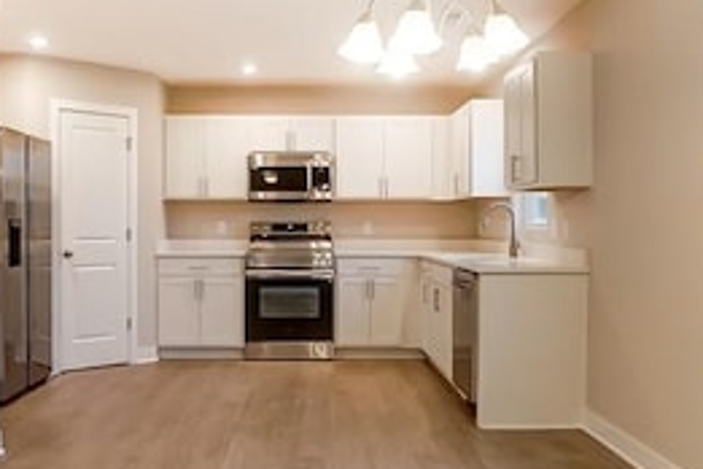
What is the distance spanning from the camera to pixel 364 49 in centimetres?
242

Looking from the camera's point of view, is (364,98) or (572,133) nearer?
(572,133)

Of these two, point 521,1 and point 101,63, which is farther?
point 101,63

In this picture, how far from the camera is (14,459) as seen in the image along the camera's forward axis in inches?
132

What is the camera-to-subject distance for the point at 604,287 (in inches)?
150

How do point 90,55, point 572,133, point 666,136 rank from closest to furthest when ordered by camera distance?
point 666,136 → point 572,133 → point 90,55

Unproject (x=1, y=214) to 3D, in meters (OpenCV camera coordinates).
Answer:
(-2.12, -0.12, 4.10)

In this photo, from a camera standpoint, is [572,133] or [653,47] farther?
[572,133]

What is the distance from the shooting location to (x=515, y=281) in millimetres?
4051

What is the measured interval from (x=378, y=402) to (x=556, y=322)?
1.27 meters

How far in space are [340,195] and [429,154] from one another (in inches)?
34.7

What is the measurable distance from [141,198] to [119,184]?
229mm

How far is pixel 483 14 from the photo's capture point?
13.7ft

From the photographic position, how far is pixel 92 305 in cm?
551

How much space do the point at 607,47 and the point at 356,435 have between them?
2.47 m

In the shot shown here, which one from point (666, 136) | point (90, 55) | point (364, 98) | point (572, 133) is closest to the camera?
point (666, 136)

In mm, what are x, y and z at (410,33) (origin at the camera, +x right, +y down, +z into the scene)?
(180, -642, 2271)

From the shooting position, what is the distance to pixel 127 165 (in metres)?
5.76

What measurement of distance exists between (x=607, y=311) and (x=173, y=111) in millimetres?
4233

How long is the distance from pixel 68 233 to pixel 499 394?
11.3 ft

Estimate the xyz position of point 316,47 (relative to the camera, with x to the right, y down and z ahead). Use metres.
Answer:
(-0.27, -1.34, 5.02)

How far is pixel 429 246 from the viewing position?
21.7 feet

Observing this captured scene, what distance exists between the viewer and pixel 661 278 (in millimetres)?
3220
